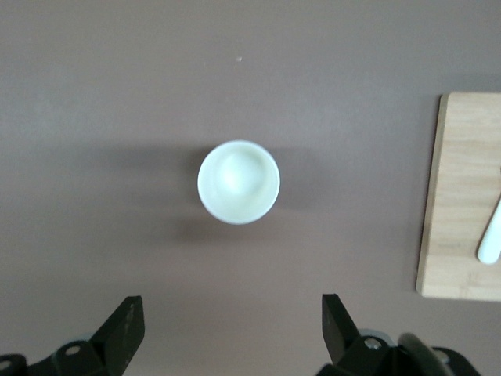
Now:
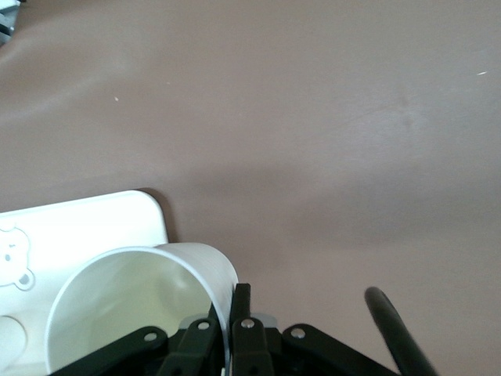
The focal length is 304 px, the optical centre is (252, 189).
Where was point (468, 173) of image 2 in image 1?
[213, 142]
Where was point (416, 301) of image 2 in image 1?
[155, 242]
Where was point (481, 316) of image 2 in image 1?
[203, 265]
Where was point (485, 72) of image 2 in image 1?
[241, 58]
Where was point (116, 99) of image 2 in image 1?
out of view
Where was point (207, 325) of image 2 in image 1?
on the gripper
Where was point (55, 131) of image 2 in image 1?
out of view
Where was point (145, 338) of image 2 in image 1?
on the gripper
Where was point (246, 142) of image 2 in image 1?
[31, 66]
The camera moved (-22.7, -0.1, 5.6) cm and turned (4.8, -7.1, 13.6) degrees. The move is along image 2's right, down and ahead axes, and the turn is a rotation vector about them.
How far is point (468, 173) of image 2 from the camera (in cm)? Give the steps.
Match in image 1: (213, 142)
Lens distortion: small
Without the rotation = (213, 142) rotated by (-4.8, 7.1, -13.6) degrees = (244, 174)
Shift in x = 244 - 468 = -224 px
Pixels from centre = 244 - 252 = -8 px
Depth = (focal length * move right - pixels from centre * move ahead) / shift = (304 * (-22.7) - (-8) * 5.6) / (-224) = (-6900.8 - (-44.8)) / (-224) = -6856 / (-224) = 30.6 cm
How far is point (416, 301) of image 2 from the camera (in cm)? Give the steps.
Match in image 1: (155, 242)
Lens distortion: small
Without the rotation = (155, 242) rotated by (-4.8, 7.1, -13.6) degrees = (211, 284)
Shift in x = 211 - 416 = -205 px
Pixels from centre = 211 - 252 = -41 px
Depth = (focal length * move right - pixels from centre * move ahead) / shift = (304 * (-22.7) - (-41) * 5.6) / (-205) = (-6900.8 - (-229.6)) / (-205) = -6671.2 / (-205) = 32.5 cm
